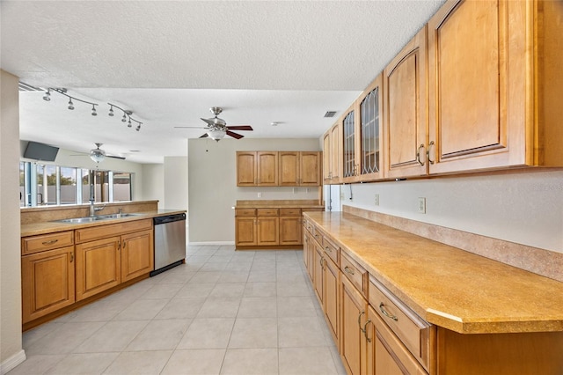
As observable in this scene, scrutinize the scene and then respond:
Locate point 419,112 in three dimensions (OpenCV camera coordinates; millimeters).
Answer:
(782, -427, 1352)

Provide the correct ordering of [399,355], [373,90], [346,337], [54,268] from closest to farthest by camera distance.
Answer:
[399,355]
[346,337]
[373,90]
[54,268]

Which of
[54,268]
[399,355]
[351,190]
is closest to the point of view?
[399,355]

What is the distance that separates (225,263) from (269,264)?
0.79 m

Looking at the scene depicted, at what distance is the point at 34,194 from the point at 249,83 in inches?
302

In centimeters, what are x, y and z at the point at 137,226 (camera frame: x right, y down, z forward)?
(-206, 56, 341)

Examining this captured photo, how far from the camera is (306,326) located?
2.29m

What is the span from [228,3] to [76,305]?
11.0 feet

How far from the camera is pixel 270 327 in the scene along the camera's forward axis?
89.4 inches

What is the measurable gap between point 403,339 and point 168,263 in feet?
12.6

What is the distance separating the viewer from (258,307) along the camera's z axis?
2656mm

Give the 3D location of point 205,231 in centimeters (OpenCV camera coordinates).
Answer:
(-180, 103, 562)

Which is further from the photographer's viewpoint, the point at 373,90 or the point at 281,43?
the point at 373,90

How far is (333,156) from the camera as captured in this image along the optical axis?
3432 mm

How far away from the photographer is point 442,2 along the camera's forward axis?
121 cm

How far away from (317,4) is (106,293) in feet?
12.3

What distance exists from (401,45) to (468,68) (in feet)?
2.21

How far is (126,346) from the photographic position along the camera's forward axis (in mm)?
2037

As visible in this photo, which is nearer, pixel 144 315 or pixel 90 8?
pixel 90 8

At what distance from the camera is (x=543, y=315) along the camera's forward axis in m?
0.71

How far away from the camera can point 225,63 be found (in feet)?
5.81

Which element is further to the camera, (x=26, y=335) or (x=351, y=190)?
(x=351, y=190)

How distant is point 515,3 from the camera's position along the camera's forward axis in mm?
810
